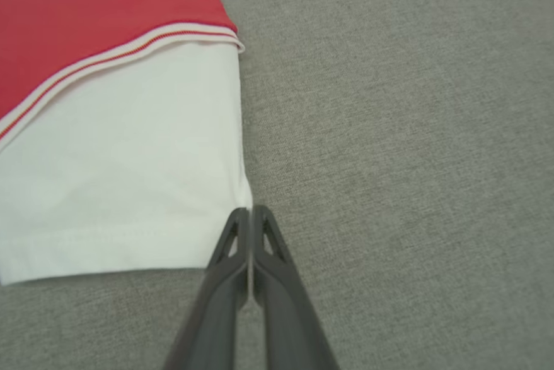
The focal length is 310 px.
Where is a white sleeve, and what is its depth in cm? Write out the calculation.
Location: (108, 193)
Opposite edges: (99, 73), (118, 270)
Size in pixels = sqrt((118 - 99)^2 + (270 - 73)^2) = 198 px
Physical size: about 9.6 cm
Depth = focal length * physical size / size in pixels = 310 * 9.6 / 198 = 15.0 cm
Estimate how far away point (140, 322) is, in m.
0.127
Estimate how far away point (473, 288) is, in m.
0.127
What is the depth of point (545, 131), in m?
0.151
